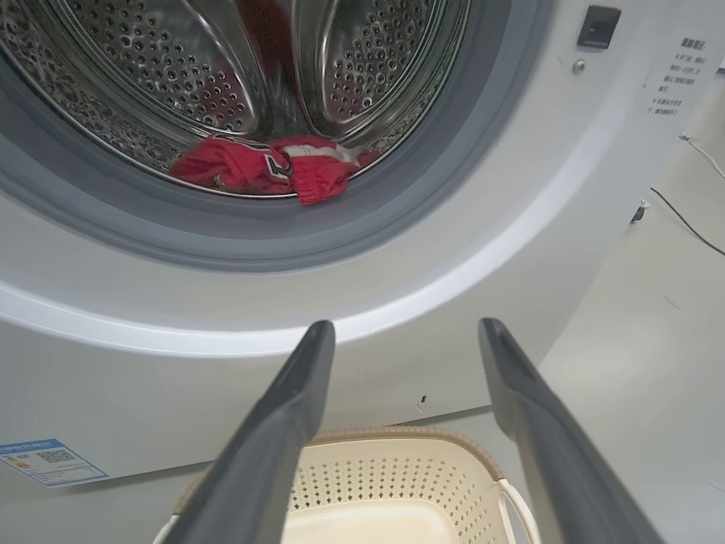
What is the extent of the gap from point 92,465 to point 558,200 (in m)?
0.490

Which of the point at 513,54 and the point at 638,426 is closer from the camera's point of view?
the point at 513,54

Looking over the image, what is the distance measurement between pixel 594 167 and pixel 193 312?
0.304 m

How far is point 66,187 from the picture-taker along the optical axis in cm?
21.4

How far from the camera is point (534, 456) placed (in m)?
0.059

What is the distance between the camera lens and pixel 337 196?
0.287 meters

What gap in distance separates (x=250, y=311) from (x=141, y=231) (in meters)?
0.093

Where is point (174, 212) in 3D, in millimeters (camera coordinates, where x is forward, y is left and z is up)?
(253, 121, 38)

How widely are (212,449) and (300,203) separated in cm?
28.3

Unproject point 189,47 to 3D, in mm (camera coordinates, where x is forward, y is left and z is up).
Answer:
(482, 212, 277)

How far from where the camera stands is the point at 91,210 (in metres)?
0.222

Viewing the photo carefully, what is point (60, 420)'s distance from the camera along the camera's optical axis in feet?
1.025

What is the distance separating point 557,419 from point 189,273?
253 mm

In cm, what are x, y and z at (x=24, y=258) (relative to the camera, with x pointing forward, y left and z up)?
(23.5, 20.3, 0.8)

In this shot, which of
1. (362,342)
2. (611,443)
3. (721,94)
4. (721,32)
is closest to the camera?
(721,32)

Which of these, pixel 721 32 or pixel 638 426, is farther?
pixel 638 426

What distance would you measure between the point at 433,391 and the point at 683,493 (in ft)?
1.213

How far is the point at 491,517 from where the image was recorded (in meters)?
0.308

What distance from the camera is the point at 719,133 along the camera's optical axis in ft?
4.880

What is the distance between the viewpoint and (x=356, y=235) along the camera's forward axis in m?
0.259

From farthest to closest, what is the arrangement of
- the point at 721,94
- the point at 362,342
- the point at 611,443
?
the point at 721,94 → the point at 611,443 → the point at 362,342

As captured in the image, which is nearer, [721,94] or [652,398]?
[652,398]

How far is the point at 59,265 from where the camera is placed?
24.2 cm
